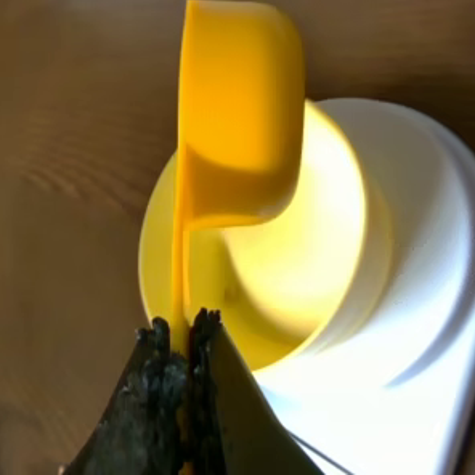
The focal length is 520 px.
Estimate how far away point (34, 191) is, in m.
0.554
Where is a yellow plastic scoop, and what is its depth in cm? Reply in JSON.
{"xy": [243, 63], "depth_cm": 10.0}
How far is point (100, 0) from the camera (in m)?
0.588
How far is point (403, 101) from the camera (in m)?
0.270
